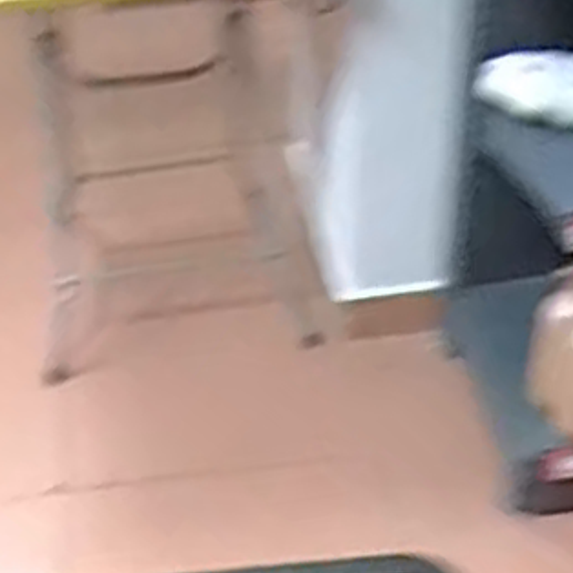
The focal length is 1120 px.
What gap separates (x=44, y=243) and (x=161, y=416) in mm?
455

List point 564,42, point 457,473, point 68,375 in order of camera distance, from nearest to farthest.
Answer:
1. point 564,42
2. point 457,473
3. point 68,375

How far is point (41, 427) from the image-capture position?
1805mm

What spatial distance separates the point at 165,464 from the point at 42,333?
14.87 inches

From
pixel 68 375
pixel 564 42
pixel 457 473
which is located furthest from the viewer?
pixel 68 375

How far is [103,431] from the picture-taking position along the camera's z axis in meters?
1.780

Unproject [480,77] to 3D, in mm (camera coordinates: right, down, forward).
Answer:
(260, -279, 1549)

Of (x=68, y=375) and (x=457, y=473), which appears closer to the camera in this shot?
(x=457, y=473)

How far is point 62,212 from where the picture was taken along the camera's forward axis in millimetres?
2122

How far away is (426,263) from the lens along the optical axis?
194.0 cm

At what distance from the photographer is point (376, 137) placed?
1.894 meters

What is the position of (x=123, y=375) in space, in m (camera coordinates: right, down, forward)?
(-0.278, 0.151, 1.897)

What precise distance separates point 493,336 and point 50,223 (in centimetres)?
84.6

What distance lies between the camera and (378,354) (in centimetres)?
190.2

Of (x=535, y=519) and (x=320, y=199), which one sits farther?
(x=320, y=199)

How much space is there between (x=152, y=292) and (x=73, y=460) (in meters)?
0.403

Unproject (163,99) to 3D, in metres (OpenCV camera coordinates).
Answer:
(-0.223, -0.336, 2.047)

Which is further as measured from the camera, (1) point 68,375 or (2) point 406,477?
(1) point 68,375

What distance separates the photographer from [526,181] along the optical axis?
61.33 inches

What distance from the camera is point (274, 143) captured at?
87.14 inches

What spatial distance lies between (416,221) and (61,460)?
0.719m

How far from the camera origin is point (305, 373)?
1.885 m

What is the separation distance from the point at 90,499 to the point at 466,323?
64.3 centimetres
